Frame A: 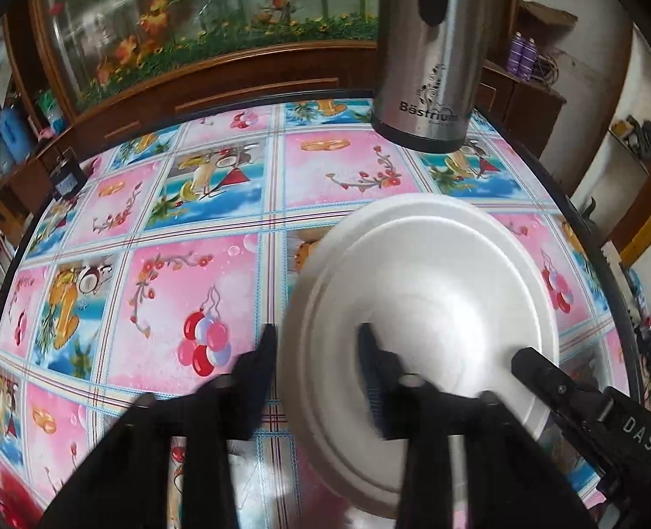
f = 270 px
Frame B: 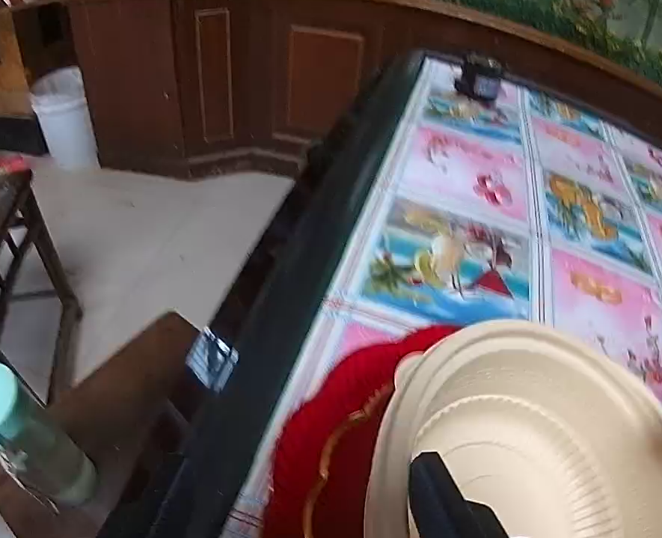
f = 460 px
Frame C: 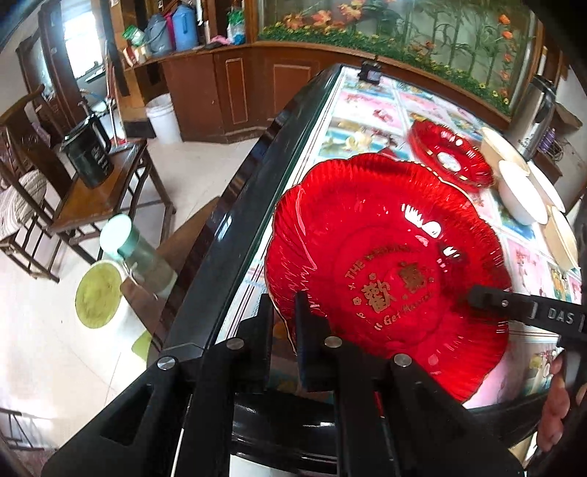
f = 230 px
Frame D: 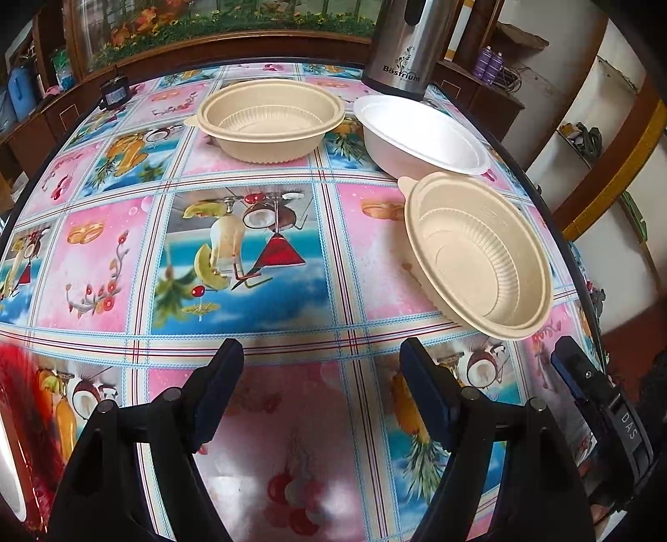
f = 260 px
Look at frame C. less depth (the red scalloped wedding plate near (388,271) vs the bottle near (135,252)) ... the red scalloped wedding plate
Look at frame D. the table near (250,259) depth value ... 18 centimetres
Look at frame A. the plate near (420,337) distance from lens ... 15 centimetres
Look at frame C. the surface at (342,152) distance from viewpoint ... 26 centimetres
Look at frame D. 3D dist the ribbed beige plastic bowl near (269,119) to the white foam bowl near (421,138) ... 18 centimetres
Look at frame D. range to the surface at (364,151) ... 26 centimetres
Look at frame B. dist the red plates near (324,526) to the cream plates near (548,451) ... 10 centimetres
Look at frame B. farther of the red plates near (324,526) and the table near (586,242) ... the table
